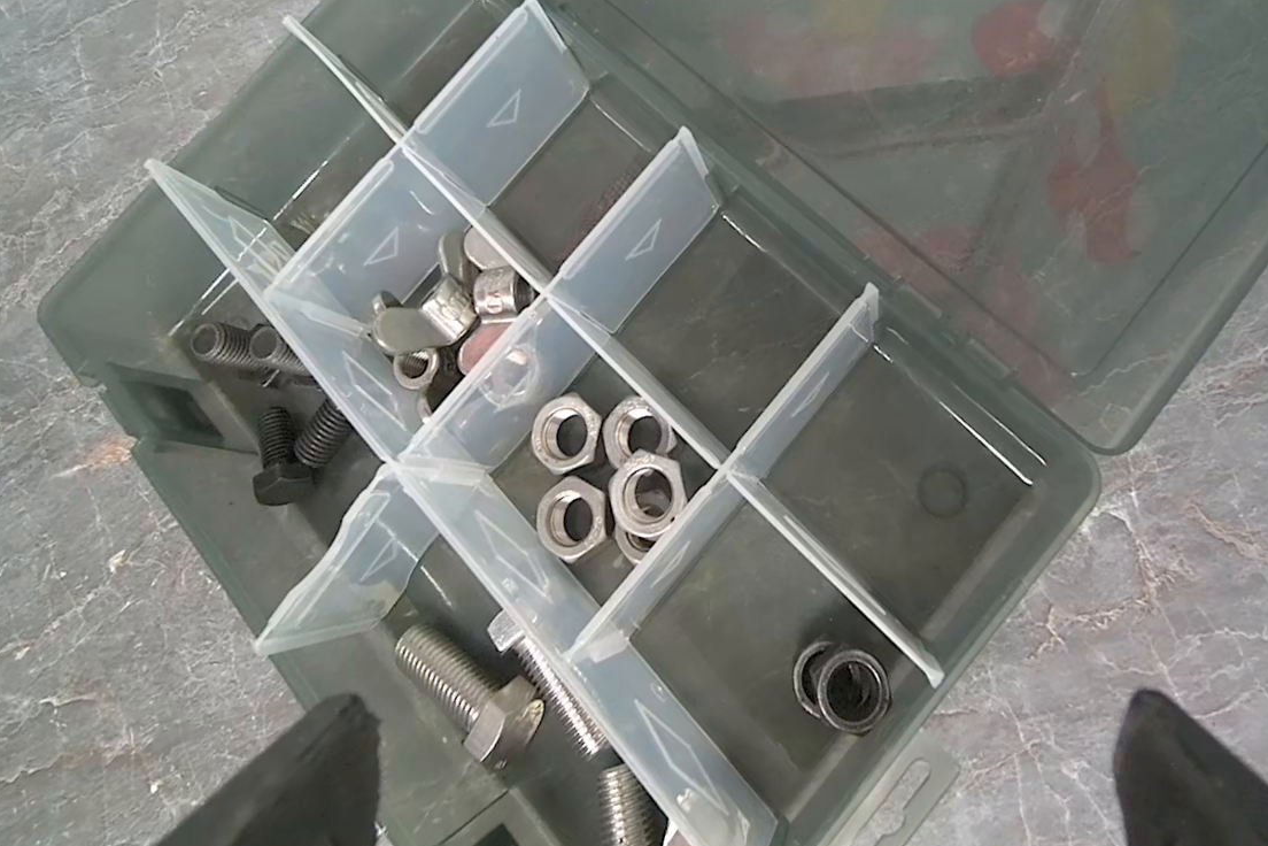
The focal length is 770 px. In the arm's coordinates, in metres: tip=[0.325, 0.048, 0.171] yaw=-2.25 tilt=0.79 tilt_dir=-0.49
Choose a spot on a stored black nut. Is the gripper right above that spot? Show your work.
Stored black nut: at (845, 695)
Where the gripper would land: (825, 647)
Gap right in the picture ≈ 0.004 m
Gap up in the picture ≈ -0.012 m
Picture right, in the arm's axes = (cos(yaw), sin(yaw)) = (cos(-2.25), sin(-2.25)) = (-0.628, -0.778)
Picture up, in the arm's axes = (-sin(yaw), cos(yaw)) = (0.778, -0.628)
Move = gap right * picture right + gap up * picture up = 0.004 * (-0.628, -0.778) + (-0.012) * (0.778, -0.628) = (-0.012, 0.004) m
Goal = tip + move = (0.325, 0.048) + (-0.012, 0.004) = (0.313, 0.052) m
Length of the move = sqrt((-0.012)^2 + 0.004^2) = 0.013 m
Lined up (within 0.02 m)? 0.013 < 0.02, so yes
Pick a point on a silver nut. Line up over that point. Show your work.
Silver nut: at (570, 422)
Where the gripper would land: (825, 647)
Gap right in the picture ≈ -0.091 m
Gap up in the picture ≈ 0.068 m
Picture right, in the arm's axes = (cos(yaw), sin(yaw)) = (cos(-2.25), sin(-2.25)) = (-0.628, -0.778)
Picture up, in the arm's axes = (-sin(yaw), cos(yaw)) = (0.778, -0.628)
Move = gap right * picture right + gap up * picture up = -0.091 * (-0.628, -0.778) + 0.068 * (0.778, -0.628) = (0.110, 0.028) m
Goal = tip + move = (0.325, 0.048) + (0.110, 0.028) = (0.435, 0.076) m
Length of the move = sqrt(0.110^2 + 0.028^2) = 0.114 m
Already lined up (within 0.02 m)? 0.114 >= 0.02, so no
